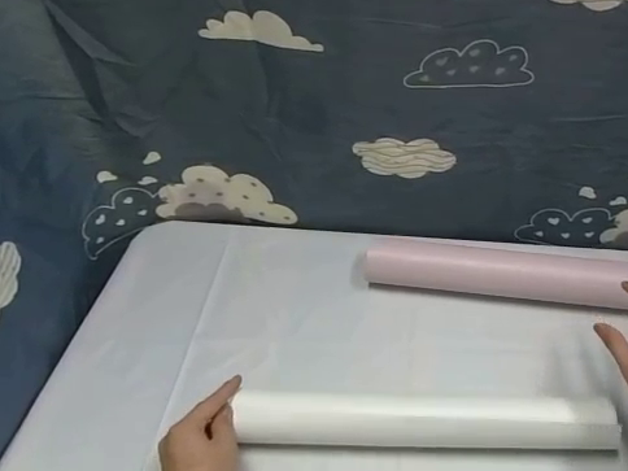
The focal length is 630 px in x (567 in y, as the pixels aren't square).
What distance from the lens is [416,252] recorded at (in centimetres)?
79.6

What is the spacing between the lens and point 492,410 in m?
0.636

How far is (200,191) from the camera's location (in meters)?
0.915

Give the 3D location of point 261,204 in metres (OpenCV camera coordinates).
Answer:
(-0.068, -0.049, 0.902)

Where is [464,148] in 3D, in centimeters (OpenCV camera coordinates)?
(18.1, -11.7, 73.9)

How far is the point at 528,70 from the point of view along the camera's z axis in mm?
628

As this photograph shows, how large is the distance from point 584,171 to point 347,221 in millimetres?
330

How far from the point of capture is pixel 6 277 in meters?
0.724

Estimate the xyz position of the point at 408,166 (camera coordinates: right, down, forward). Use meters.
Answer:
(0.116, -0.094, 0.771)

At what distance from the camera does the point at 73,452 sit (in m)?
0.734

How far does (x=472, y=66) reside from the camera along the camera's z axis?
0.636 m

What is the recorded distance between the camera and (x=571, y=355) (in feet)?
2.241

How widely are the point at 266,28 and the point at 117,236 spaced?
0.424 m

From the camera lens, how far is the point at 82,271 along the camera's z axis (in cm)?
87.3
